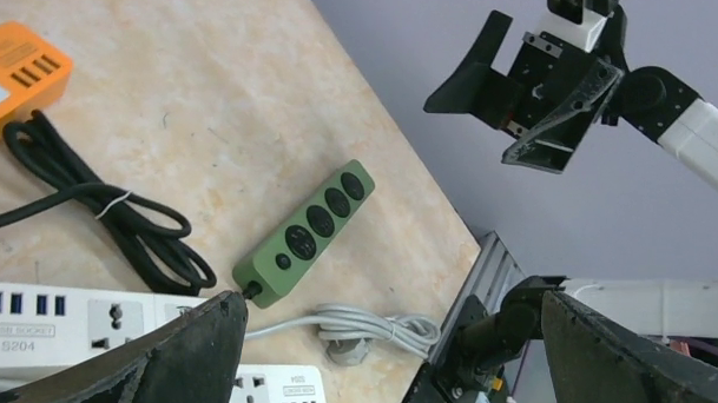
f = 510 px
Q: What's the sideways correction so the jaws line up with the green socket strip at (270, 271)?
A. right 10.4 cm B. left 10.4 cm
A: B
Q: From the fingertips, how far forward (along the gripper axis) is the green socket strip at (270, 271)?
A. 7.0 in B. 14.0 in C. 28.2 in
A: A
